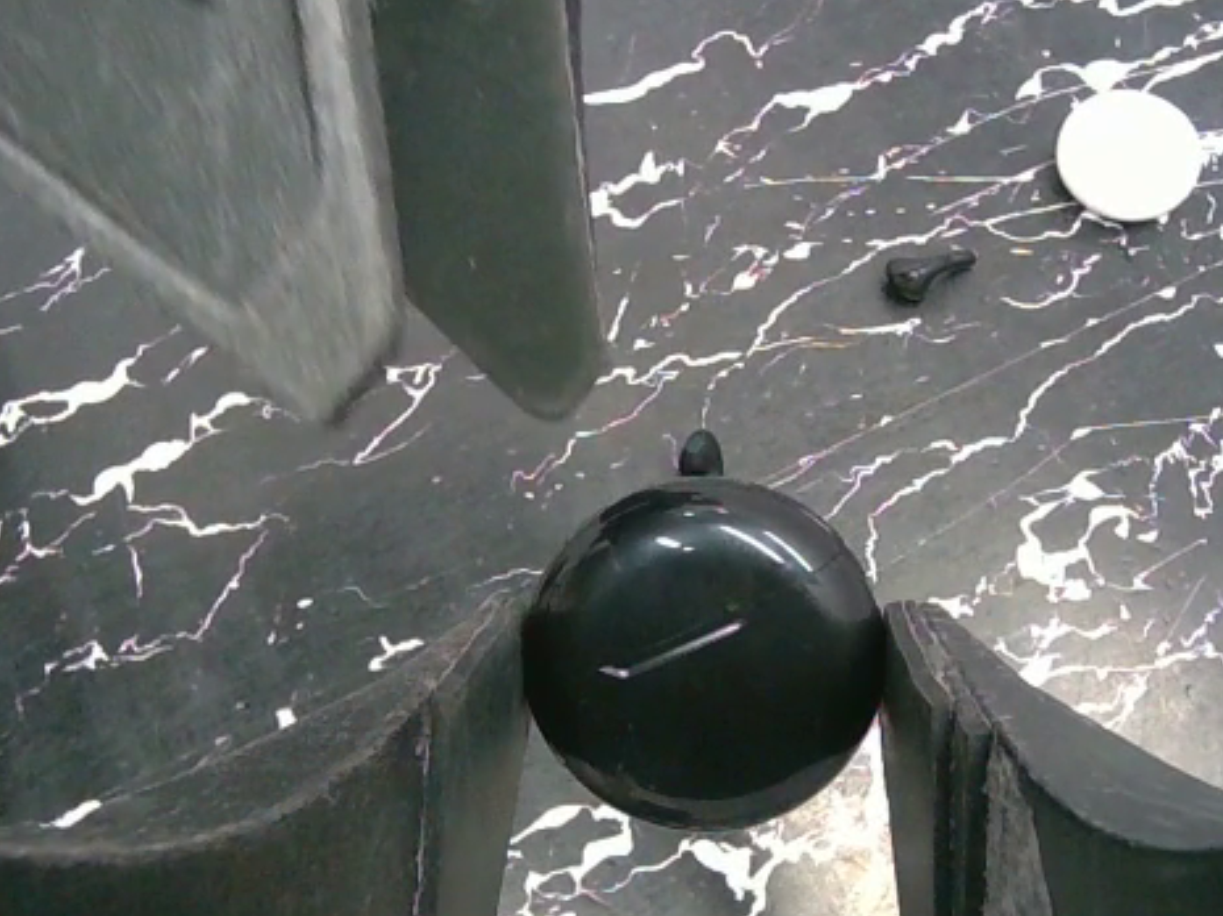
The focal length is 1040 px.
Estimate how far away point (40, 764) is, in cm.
28.5
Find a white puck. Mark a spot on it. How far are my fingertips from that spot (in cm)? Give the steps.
Where the fingertips would meet: pixel (710, 619), depth ≈ 14.9 cm
White puck: pixel (1129, 151), depth ≈ 36.2 cm
Forward = object depth - fingertip depth = 36.2 - 14.9 = 21.3 cm
Right of the fingertips ≈ 13.5 cm
Down from the fingertips ≈ -14.0 cm
Distance = √(forward² + right² + down²) = √(21.3² + 13.5² + (-14.0)²) = 28.8 cm
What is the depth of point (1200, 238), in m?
0.364
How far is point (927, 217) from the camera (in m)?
0.364
